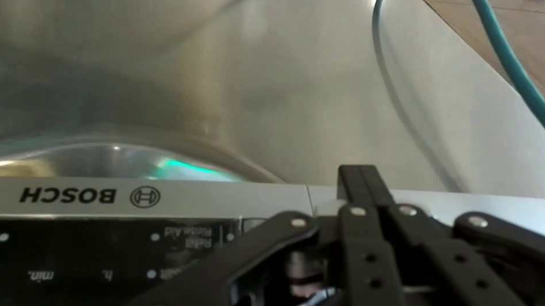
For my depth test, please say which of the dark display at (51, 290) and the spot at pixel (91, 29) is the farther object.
The spot at pixel (91, 29)
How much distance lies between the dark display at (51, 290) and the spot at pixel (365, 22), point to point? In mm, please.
About 377 mm
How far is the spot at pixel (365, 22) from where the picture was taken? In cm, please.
About 42.9 cm
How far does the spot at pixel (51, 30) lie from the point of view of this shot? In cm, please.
About 32.7 cm
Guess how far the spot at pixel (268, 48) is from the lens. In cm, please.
About 37.1 cm
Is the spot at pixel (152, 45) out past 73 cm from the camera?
No
